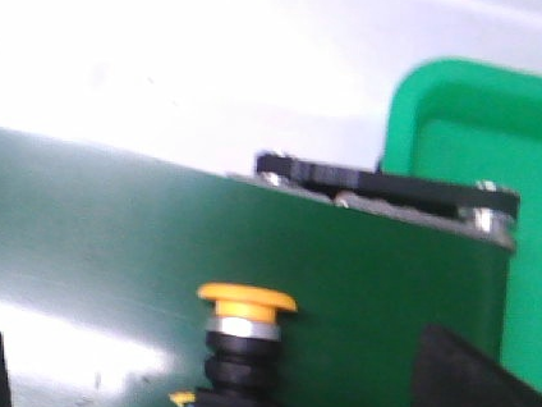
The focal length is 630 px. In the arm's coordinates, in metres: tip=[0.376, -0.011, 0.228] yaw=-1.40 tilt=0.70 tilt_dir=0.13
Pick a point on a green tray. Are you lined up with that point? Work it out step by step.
Green tray: pixel (467, 122)
Going straight down, the gripper lands at: (217, 402)
Gap right in the picture ≈ 0.147 m
Gap up in the picture ≈ 0.151 m
Picture right, in the arm's axes = (cos(yaw), sin(yaw)) = (cos(-1.40), sin(-1.40)) = (0.170, -0.985)
Picture up, in the arm's axes = (-sin(yaw), cos(yaw)) = (0.985, 0.170)
Move = gap right × picture right + gap up × picture up = 0.147 × (0.170, -0.985) + 0.151 × (0.985, 0.170) = (0.174, -0.119) m
New position = tip + move = (0.376, -0.011) + (0.174, -0.119) = (0.550, -0.130) m
Length of the move = √(0.174² + (-0.119)²) = 0.211 m
Lined up (within 0.02 m)? 0.211 ≥ 0.02, so no
